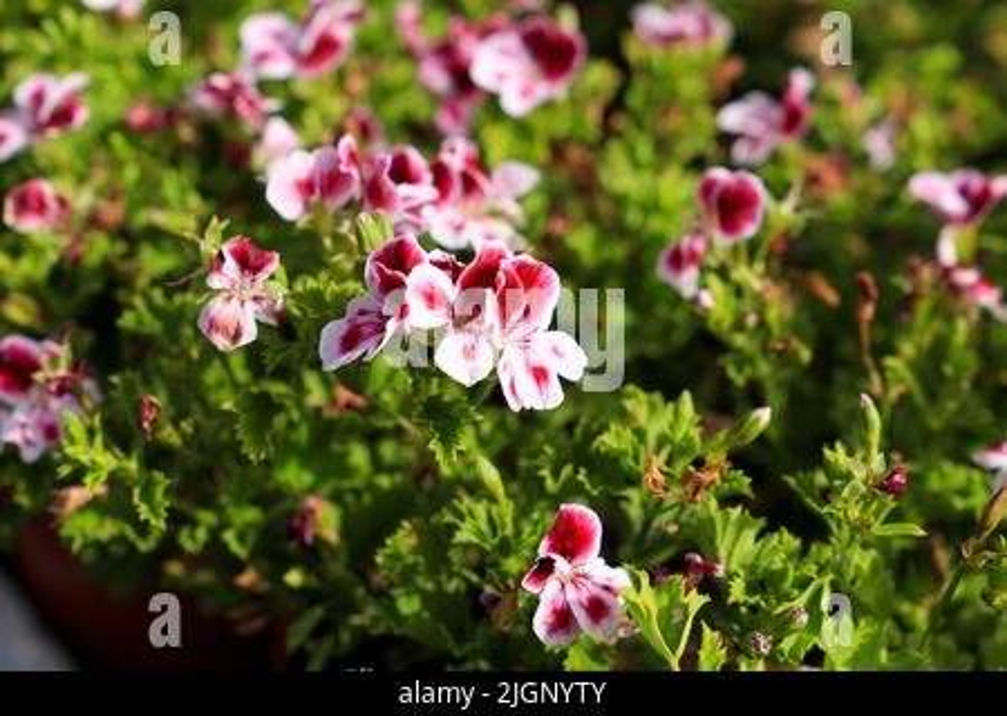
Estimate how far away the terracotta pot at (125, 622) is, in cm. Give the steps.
Edge pixels: (13, 548), (283, 670)
Real size ≈ 10.3 cm
Size in the image = √((283 − 13)² + (670 − 548)²) = 296 px
Focal length ≈ 2180 px
Distance from the camera = focal length × real size / size in the image = 2180 × 10.3 / 296 = 75.9 cm
